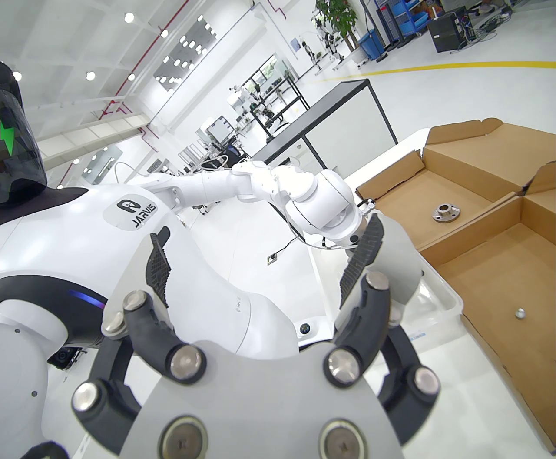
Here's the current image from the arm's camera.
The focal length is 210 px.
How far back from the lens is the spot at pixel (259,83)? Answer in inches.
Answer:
About 196.0 inches from the camera.
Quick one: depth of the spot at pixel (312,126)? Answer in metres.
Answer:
Depth: 0.943 metres.
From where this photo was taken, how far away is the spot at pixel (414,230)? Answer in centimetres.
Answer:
It's about 51.0 centimetres away.
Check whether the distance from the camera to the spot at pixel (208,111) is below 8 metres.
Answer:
Yes
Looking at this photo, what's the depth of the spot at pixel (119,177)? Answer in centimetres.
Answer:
The depth is 553.7 centimetres.
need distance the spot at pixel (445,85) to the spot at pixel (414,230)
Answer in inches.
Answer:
roughly 110.2 inches
